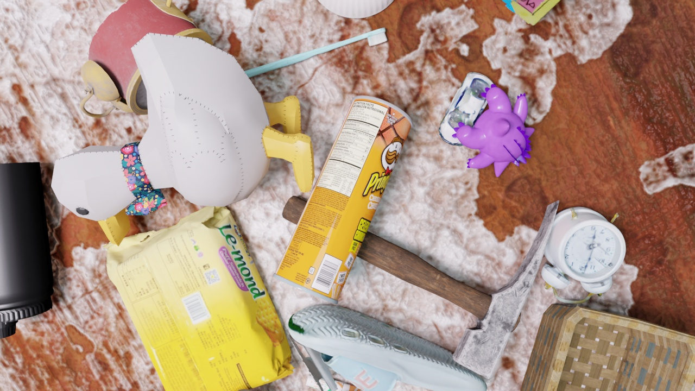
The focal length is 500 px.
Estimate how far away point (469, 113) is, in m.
0.575
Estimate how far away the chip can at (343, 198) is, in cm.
54.5
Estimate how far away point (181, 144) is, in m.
0.449
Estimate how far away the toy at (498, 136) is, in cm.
57.1
